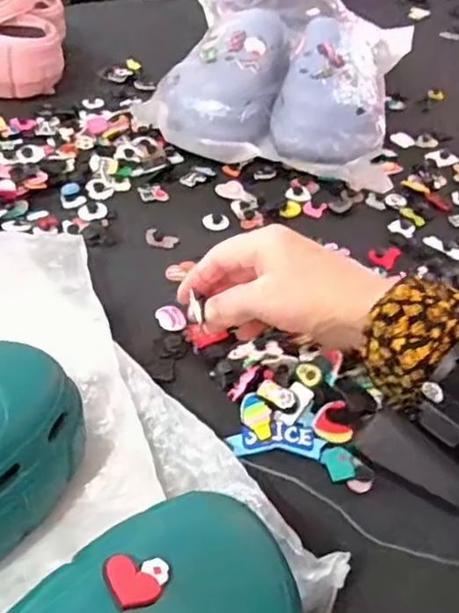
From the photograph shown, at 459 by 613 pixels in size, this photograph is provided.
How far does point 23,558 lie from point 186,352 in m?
0.184

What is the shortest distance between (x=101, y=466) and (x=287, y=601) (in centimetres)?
16.4

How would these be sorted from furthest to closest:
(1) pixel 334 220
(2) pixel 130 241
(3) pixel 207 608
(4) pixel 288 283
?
(1) pixel 334 220 → (2) pixel 130 241 → (4) pixel 288 283 → (3) pixel 207 608

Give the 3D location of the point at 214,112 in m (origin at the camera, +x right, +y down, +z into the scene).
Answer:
(-0.015, -0.196, 0.625)

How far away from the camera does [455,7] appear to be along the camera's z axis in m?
1.288

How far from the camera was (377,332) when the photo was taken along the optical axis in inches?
13.10

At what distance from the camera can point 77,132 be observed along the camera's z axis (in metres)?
0.695

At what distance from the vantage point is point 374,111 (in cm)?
67.9

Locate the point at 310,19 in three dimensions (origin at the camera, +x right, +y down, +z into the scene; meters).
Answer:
(0.094, -0.331, 0.718)

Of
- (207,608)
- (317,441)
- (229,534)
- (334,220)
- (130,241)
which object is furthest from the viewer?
(334,220)

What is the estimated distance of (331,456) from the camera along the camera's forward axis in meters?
0.405

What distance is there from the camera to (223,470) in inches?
14.64

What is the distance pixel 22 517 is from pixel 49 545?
0.029 m

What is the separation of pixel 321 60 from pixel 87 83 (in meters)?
0.307

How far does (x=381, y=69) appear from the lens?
0.773 metres

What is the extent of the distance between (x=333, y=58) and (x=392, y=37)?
207 millimetres

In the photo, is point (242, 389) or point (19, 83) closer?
point (242, 389)

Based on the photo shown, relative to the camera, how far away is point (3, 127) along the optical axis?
0.686 m

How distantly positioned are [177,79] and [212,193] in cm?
13.2

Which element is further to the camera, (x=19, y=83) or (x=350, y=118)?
(x=19, y=83)

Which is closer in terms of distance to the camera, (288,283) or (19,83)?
(288,283)

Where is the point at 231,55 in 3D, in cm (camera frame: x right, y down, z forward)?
(0.2, -26.8, 66.4)

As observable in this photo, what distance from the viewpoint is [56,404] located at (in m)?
0.342
